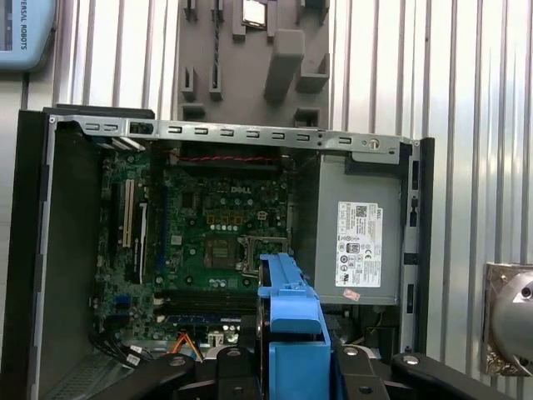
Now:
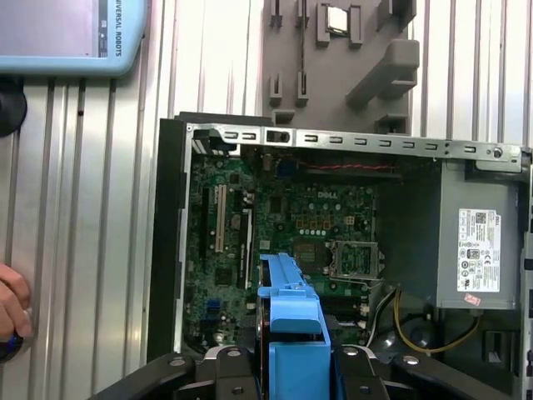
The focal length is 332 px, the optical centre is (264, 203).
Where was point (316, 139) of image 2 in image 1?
[180, 130]
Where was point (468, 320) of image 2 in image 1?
[373, 317]
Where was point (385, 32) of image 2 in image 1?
[304, 25]
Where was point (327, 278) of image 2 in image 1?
[240, 274]
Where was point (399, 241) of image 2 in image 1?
[301, 236]
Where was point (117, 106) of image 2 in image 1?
[30, 100]
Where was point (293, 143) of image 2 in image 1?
[157, 135]
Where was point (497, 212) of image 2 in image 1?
[379, 206]
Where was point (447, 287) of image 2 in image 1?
[325, 282]
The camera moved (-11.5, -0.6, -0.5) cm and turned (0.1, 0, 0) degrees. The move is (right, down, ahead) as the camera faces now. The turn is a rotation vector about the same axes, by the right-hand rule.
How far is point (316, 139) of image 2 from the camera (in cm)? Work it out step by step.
Match in image 1: (180, 130)
Lens distortion: small
Without the rotation = (180, 130) rotated by (-0.1, 0, 0) degrees = (180, 131)
Disparity in x = 180 - 316 = -136 px
Pixels from centre = 180 - 264 = -84 px
Depth = (focal length × move right - pixels from centre × move ahead) / disparity = (332 × (-11.5) - (-84) × (-0.5)) / (-136) = (-3818 - 42) / (-136) = -3860 / (-136) = 28.4 cm
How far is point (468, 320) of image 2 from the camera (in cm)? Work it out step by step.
Match in image 1: (373, 317)
Lens distortion: small
Without the rotation = (373, 317) rotated by (-0.1, 0, 0) degrees = (373, 318)
Disparity in x = 373 - 468 = -95 px
Pixels from centre = 373 - 264 = 109 px
Depth = (focal length × move right - pixels from centre × move ahead) / disparity = (332 × (-11.5) - 109 × (-0.5)) / (-95) = (-3818 - (-54.5)) / (-95) = -3763.5 / (-95) = 39.6 cm
